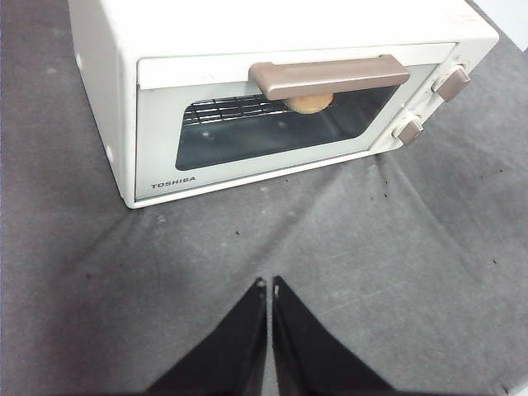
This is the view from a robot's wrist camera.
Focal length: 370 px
Query: From the wrist camera's point of view, how high or low is the oven @ column 272, row 91 relative to the gripper's aim? Tell me briefly.
Result: Moving 0.051 m up aligns it.
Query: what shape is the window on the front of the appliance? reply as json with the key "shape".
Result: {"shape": "rectangle"}
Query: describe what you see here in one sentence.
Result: a white toshiba toaster oven with a roundish tan item inside sits on a dark grey surface, with the dark tips of a gripper at the bottom of the view.
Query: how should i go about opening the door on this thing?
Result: grip the wide handle along the top of the door and pull it gently outward and down.
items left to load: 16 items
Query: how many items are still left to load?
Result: there are 16 items left to load.
Query: how far ahead of the gripper tips is the oven @ column 272, row 91 along its axis
Tell me briefly.
Result: Still 0.142 m.
